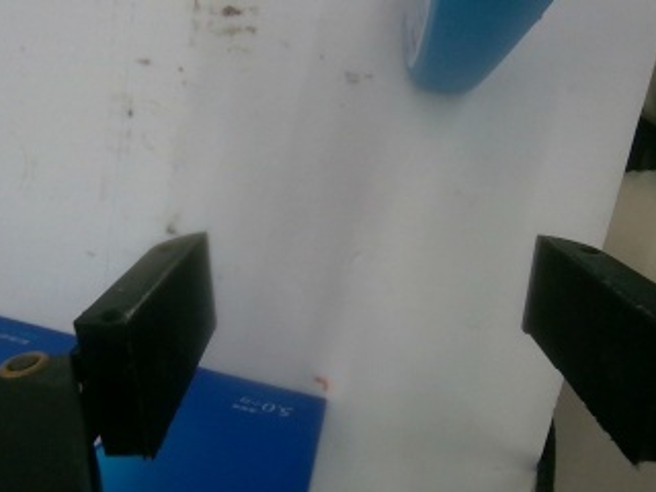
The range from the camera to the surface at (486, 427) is 0.279 m.
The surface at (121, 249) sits 0.285 m from the camera.
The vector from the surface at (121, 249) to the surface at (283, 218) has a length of 0.108 m.
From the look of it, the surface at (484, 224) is 0.262 m from the camera.
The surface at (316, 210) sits 0.270 m from the camera.
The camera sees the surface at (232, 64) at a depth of 0.262 m.
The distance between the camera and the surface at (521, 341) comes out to 0.270 m.
